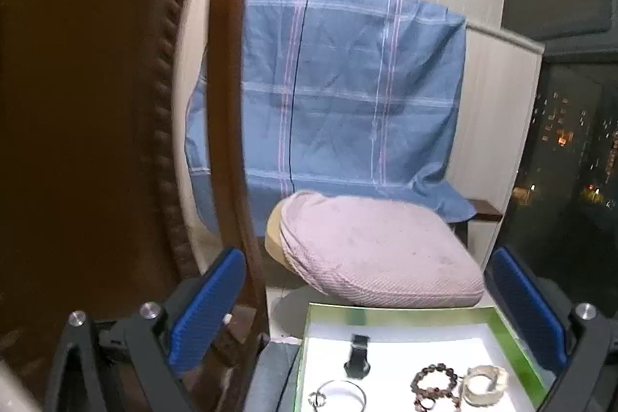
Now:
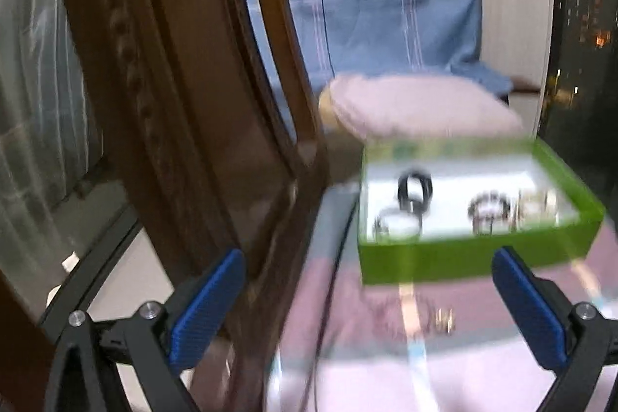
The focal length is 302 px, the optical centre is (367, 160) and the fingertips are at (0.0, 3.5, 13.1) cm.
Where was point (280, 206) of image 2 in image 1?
[209, 398]
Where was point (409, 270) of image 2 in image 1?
out of view
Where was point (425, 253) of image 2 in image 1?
out of view
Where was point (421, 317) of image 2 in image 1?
out of view
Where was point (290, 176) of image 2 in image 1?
[224, 365]
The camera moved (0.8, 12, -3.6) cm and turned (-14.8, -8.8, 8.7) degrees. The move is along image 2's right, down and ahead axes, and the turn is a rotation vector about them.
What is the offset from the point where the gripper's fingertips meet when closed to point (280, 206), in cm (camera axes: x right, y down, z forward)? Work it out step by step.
Match in image 1: (209, 398)
Lens distortion: too large to triangulate
Depth ≈ 25.9 cm
Right of the camera ≈ -7.8 cm
Down from the camera ≈ 4.1 cm
From the fingertips = (right, down, depth) − fingertips = (-7.8, 4.1, 25.9) − (0.0, 3.5, 13.1) = (-7.8, 0.6, 12.8) cm
Is that point where the fingertips would close? no
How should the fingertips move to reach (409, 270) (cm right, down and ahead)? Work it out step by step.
Match in image 1: out of view, so can't triangulate
Depth ≈ 28.2 cm
Right of the camera ≈ 4.2 cm
Down from the camera ≈ 10.9 cm
From the fingertips = (right, down, depth) − fingertips = (4.2, 10.9, 28.2) − (0.0, 3.5, 13.1) = (4.2, 7.4, 15.1) cm
Is that point where the fingertips would close? no
